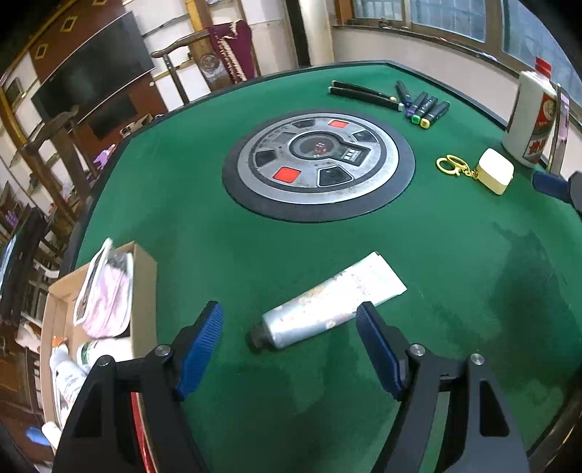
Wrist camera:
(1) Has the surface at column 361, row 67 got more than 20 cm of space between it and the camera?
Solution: yep
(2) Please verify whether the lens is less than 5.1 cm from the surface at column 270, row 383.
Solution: nope
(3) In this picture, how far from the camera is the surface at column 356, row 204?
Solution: 18.9 cm
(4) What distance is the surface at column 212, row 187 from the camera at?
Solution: 24.0 cm
